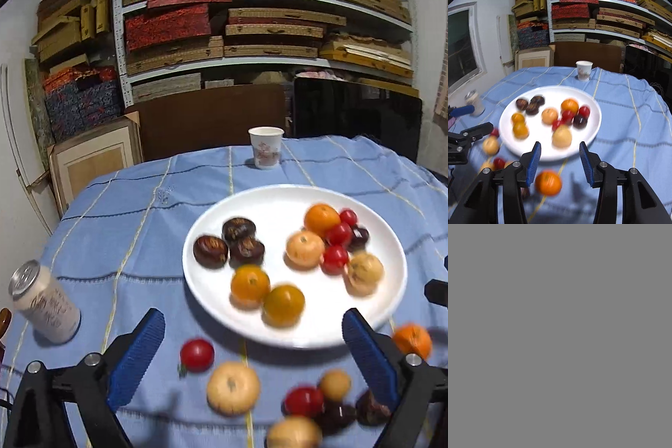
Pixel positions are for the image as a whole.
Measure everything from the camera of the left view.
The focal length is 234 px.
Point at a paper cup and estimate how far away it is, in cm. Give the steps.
Pixel: (265, 147)
Edges: (252, 147), (281, 147)
Apparent size = 281 - 252 = 29 px
Physical size: about 6.0 cm
Depth = focal length * physical size / apparent size = 234 * 6.0 / 29 = 48.4 cm
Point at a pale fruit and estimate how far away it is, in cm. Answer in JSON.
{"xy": [363, 270], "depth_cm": 21.0}
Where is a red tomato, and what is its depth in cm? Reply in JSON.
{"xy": [197, 355], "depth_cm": 17.7}
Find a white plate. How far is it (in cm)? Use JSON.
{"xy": [275, 205], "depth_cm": 34.4}
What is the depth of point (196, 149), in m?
1.193
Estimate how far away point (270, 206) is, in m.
0.341
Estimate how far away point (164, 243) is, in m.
0.316
